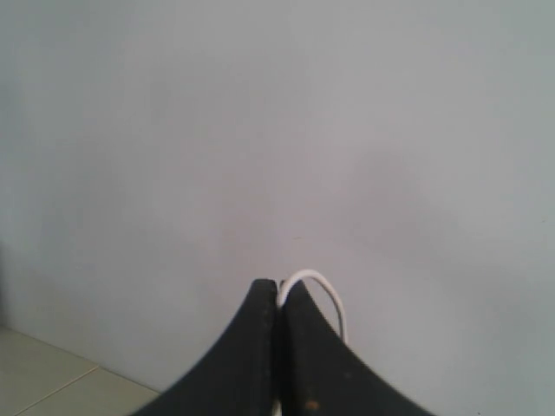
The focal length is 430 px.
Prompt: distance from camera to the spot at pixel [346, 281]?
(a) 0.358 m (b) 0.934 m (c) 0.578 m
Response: c

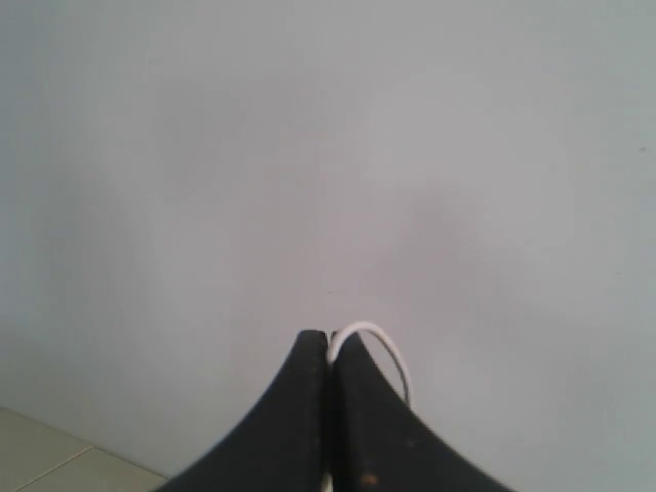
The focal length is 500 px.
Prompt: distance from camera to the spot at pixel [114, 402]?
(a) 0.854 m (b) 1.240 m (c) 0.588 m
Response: a

